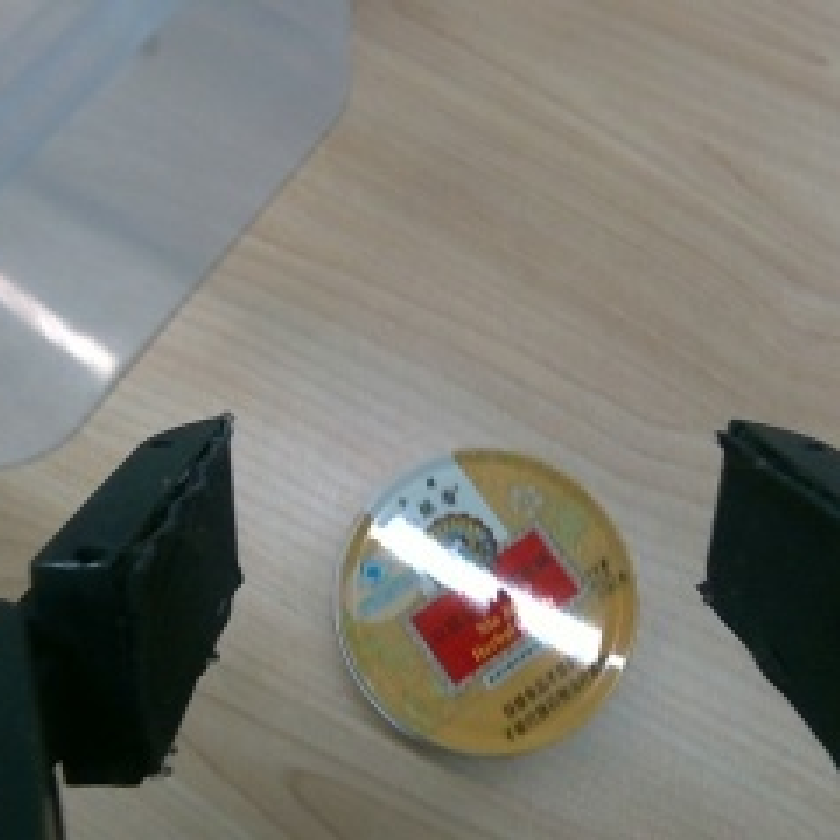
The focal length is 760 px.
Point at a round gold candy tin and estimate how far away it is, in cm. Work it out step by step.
Position in the image: (484, 579)
Endpoints: (486, 453), (486, 754)
Apparent span = 754 - 453 = 301 px
Real span ~ 6.8 cm
Distance = focal length * real span / apparent span = 760 * 6.8 / 301 = 17.2 cm
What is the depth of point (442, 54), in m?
0.254
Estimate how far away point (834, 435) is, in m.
0.218
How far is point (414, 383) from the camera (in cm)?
21.5
